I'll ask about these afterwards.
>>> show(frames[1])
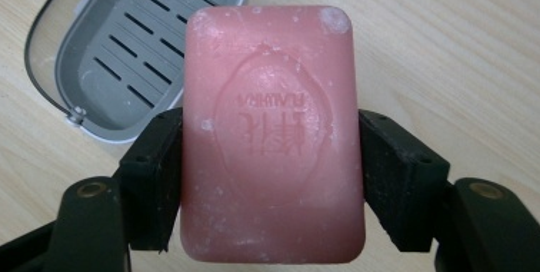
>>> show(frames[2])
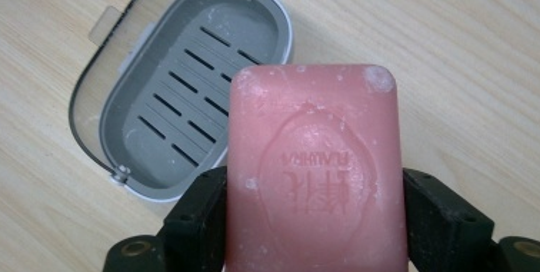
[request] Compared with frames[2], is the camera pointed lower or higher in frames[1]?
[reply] Lower
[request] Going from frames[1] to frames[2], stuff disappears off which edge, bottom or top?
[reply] Bottom
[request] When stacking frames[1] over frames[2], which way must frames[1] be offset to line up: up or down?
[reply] Down
